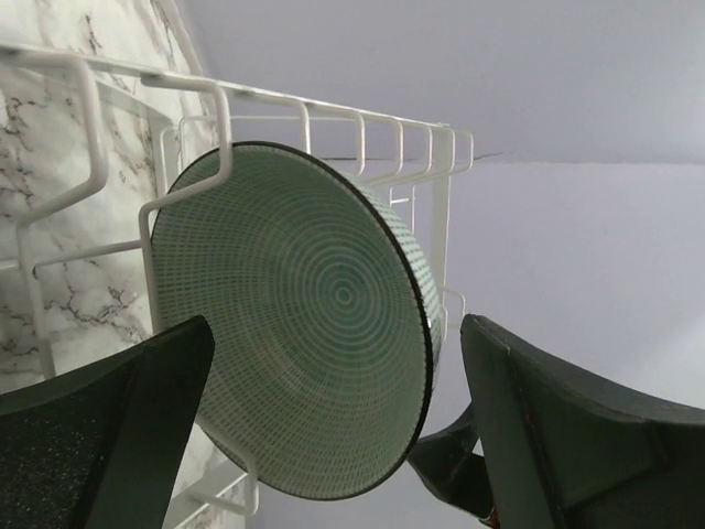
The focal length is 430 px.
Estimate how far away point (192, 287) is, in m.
0.151
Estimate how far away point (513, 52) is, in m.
0.440
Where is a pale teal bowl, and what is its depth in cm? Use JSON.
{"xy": [310, 353], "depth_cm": 16.2}
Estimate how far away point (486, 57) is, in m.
0.447
